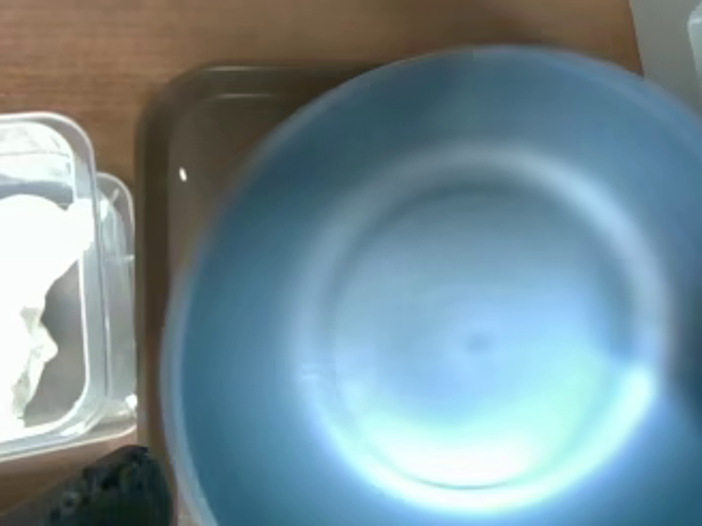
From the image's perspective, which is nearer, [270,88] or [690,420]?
[690,420]

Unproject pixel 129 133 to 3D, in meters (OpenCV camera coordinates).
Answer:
(-0.121, -0.073, 0.415)

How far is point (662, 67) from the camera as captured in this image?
16.33 inches

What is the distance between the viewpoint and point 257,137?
0.417 meters

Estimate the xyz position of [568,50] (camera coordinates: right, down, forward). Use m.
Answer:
(0.143, -0.142, 0.440)

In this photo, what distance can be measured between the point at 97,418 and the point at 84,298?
6.0cm

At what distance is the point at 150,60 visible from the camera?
42.5cm

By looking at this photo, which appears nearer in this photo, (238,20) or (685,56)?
(685,56)

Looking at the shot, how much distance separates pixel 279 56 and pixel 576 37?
7.66 inches

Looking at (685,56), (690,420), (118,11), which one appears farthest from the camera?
(118,11)

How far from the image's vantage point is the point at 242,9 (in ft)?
1.426

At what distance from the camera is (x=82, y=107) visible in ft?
1.368

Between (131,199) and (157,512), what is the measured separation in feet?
1.026

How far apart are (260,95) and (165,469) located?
21.1cm

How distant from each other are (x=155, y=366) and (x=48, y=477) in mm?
70

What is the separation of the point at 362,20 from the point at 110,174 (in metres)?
0.174

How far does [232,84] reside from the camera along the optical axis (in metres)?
0.418

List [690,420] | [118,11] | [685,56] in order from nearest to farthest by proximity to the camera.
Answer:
[690,420]
[685,56]
[118,11]

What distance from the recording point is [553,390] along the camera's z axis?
251 millimetres

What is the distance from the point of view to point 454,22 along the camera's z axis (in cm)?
44.0

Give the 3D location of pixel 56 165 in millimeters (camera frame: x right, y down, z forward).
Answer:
(-137, -47, 358)

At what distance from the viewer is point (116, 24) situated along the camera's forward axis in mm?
429
